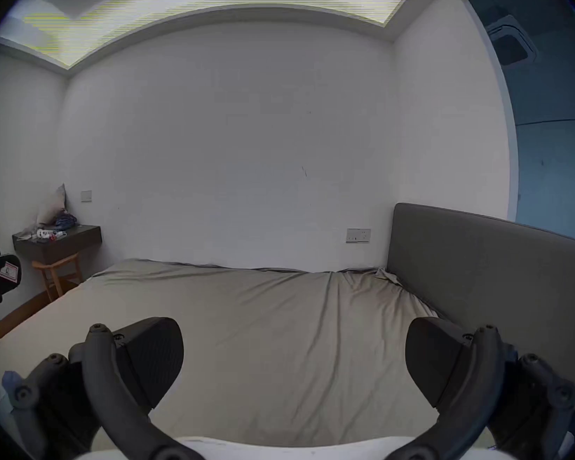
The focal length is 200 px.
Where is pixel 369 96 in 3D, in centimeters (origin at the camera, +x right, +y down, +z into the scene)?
(54.9, -90.1, 107.3)

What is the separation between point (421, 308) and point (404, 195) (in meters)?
0.77

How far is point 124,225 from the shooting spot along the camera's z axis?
3.857 ft

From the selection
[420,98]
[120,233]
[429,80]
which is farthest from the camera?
[120,233]

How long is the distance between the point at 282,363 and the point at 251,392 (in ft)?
0.48

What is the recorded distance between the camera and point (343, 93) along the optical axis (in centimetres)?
106.9

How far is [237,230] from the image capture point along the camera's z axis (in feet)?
4.06

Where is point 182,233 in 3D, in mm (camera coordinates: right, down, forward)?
(-706, 27, 1219)

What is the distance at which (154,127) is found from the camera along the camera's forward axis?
1045 millimetres

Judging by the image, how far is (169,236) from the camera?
1.22 m

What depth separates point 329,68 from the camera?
1020 millimetres

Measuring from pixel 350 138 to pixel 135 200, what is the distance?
1.52 m

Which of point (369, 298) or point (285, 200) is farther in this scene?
point (285, 200)

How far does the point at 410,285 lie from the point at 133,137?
207.3cm

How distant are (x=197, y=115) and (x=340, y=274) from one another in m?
1.40

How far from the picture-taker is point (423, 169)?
3.282ft

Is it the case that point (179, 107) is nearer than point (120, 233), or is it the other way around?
point (179, 107)

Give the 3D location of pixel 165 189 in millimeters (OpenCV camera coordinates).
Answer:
(-811, -266, 1147)

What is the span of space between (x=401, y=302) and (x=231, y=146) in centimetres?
131.3

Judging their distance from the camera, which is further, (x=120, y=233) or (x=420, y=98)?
(x=120, y=233)

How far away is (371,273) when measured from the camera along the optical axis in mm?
1268

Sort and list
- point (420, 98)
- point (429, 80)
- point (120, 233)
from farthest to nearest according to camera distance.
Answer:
point (120, 233), point (420, 98), point (429, 80)

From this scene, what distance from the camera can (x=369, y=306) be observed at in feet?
2.85
